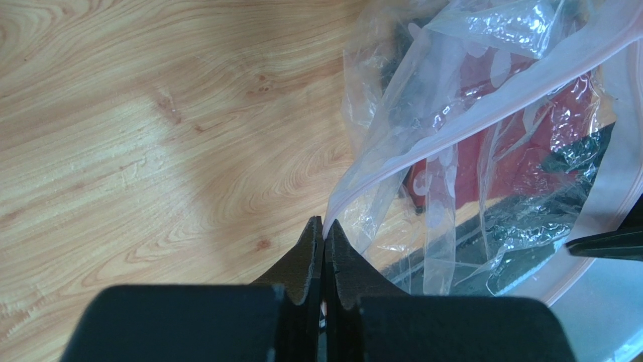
1. Distance of the spot at 92,29 from the lens?
(A) 49 cm
(B) 26 cm
B
2. please estimate depth for the spot at 94,94
(A) 13 cm
(B) 27 cm
B
3. The spot at 223,70 to the spot at 278,140, how far?
(A) 8 cm
(B) 4 cm
A
4. Estimate the distance that separates the spot at 221,141 and the spot at 92,29.
(A) 8 cm
(B) 13 cm
B
5. I'd like the distance from the camera to the spot at 221,141.
(A) 92 cm
(B) 32 cm
(C) 54 cm
(D) 19 cm
B
6. What's the distance from my viewpoint to the spot at 314,86?
(A) 56 cm
(B) 21 cm
(C) 34 cm
C
7. Depth of the spot at 278,140 from the viewer?
(A) 23 cm
(B) 15 cm
(C) 34 cm
(D) 10 cm
C
